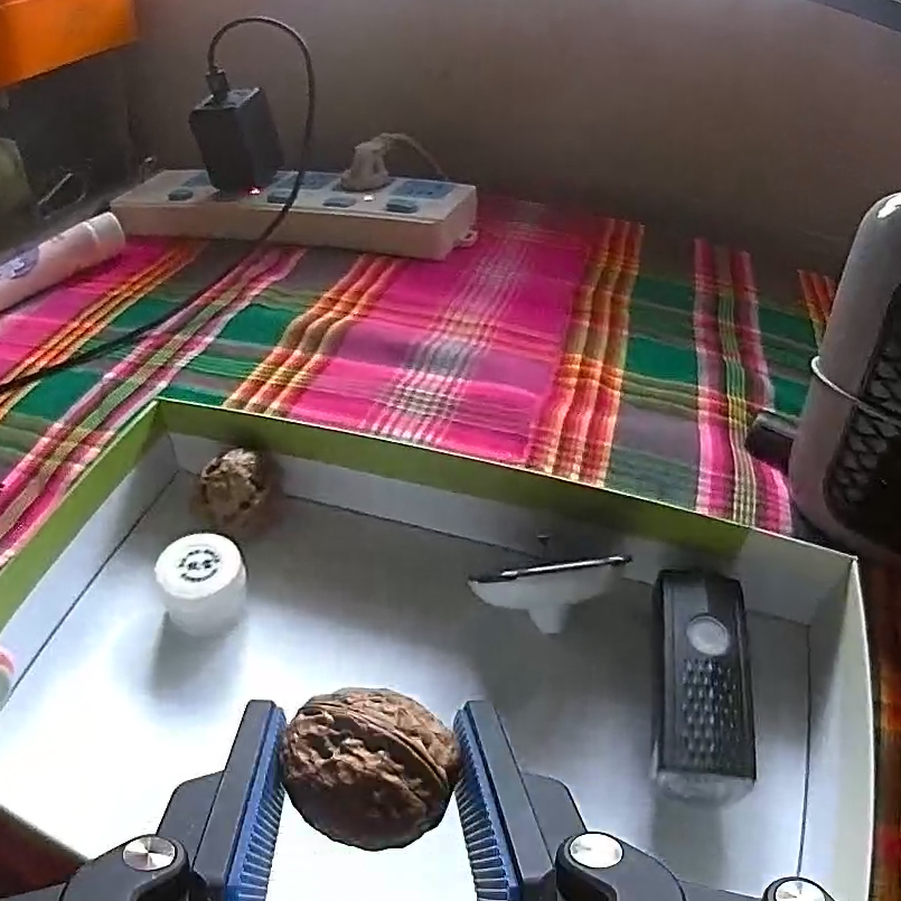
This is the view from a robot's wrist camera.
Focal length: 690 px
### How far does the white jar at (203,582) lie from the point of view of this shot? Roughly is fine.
20 cm from the camera.

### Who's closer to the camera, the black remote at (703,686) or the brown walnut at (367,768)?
The brown walnut, it seems.

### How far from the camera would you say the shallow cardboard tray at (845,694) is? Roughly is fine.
I'd say 15 cm.

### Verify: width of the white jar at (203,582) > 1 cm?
Yes.

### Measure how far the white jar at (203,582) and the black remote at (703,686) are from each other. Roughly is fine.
About 14 cm, straight-line.

